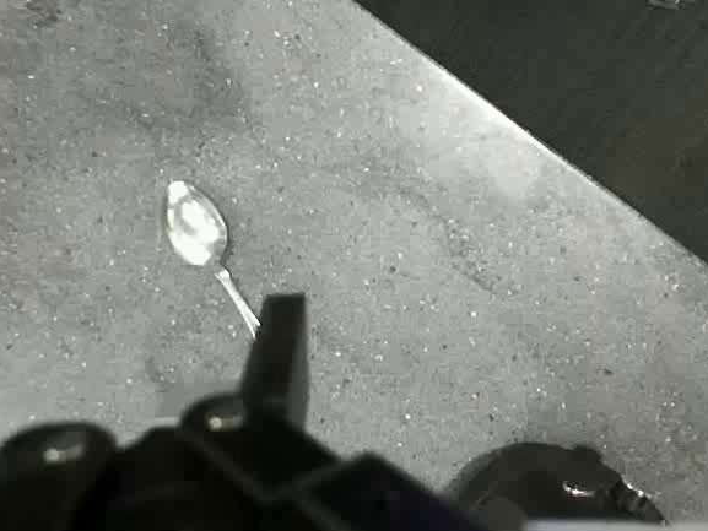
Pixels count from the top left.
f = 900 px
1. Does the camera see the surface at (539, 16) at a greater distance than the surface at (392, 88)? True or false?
True
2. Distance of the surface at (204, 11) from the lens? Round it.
About 22 inches
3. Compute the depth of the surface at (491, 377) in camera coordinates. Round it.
About 25 inches
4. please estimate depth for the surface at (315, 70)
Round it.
About 22 inches
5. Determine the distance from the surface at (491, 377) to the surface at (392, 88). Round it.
About 8 inches
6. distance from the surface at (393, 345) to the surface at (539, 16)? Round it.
About 42 inches
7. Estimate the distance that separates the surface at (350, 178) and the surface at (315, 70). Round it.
About 3 inches
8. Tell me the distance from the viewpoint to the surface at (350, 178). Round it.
About 23 inches
